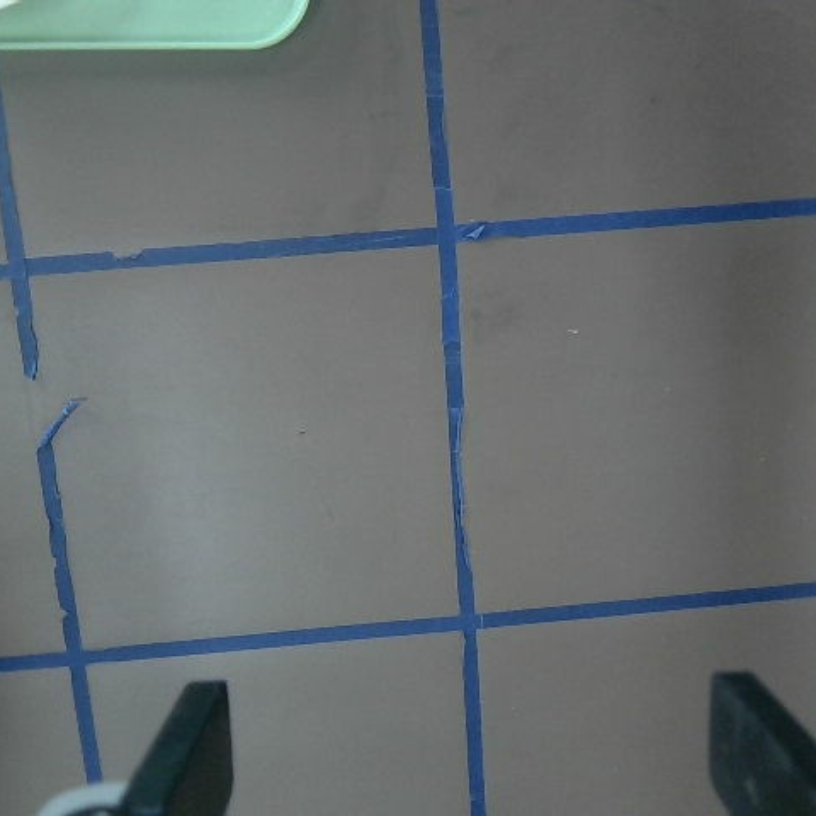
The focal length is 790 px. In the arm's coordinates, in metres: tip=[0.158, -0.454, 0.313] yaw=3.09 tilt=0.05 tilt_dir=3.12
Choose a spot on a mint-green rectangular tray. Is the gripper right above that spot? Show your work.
Mint-green rectangular tray: pixel (34, 24)
Where the gripper would land: (403, 453)
Error right in the picture ≈ -0.193 m
Error up in the picture ≈ 0.241 m
Picture right, in the arm's axes = (cos(yaw), sin(yaw)) = (cos(3.09), sin(3.09)) = (-0.999, 0.052)
Picture up, in the arm's axes = (-sin(yaw), cos(yaw)) = (-0.052, -0.999)
Move = error right × picture right + error up × picture up = -0.193 × (-0.999, 0.052) + 0.241 × (-0.052, -0.999) = (0.180, -0.251) m
Target = tip + move = (0.158, -0.454) + (0.180, -0.251) = (0.338, -0.705) m
Distance to move = √(0.180² + (-0.251)²) = 0.309 m
Lined up (within 0.02 m)? 0.309 ≥ 0.02, so no
